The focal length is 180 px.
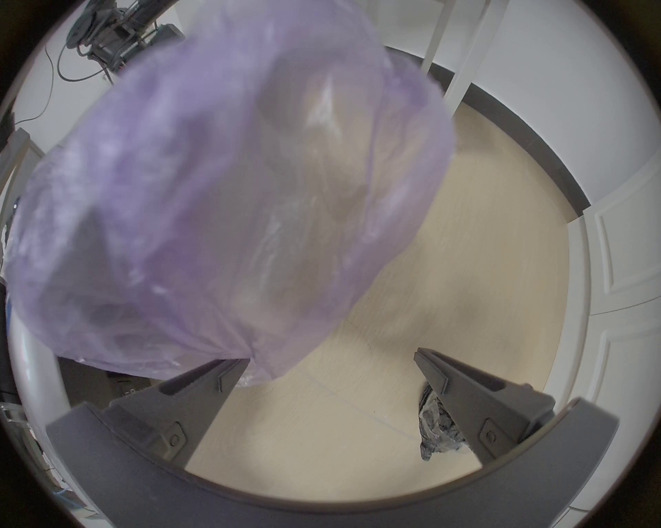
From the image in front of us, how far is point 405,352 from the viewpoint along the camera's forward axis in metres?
0.230

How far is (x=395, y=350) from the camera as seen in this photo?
23.1 centimetres

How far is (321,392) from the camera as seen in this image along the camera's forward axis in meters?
0.214

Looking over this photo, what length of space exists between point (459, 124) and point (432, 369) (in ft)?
2.219

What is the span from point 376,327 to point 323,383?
10.9 centimetres

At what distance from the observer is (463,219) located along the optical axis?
28.9 cm

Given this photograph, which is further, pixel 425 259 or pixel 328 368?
pixel 425 259

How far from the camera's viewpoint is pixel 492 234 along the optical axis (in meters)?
0.284

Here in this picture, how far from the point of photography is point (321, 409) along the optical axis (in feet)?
0.681

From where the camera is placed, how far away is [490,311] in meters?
0.245

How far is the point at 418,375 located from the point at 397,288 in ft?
0.449

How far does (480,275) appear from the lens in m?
0.261

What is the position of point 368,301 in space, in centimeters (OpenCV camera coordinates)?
(5.5, 5.3, 24.9)

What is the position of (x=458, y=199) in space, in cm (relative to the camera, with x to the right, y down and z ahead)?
(26.0, -13.2, 30.1)

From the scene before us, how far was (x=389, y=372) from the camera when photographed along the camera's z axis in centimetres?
22.2

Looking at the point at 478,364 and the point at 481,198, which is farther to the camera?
the point at 481,198

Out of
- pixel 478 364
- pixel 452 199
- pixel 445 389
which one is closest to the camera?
pixel 445 389

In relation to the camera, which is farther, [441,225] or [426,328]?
[441,225]

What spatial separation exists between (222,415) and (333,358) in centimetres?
20.2

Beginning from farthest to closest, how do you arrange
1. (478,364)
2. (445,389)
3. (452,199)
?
(452,199)
(478,364)
(445,389)

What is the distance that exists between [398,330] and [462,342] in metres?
0.119

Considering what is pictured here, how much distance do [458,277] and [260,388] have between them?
35.4 cm

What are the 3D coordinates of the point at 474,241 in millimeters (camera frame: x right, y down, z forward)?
(274, -44, 278)
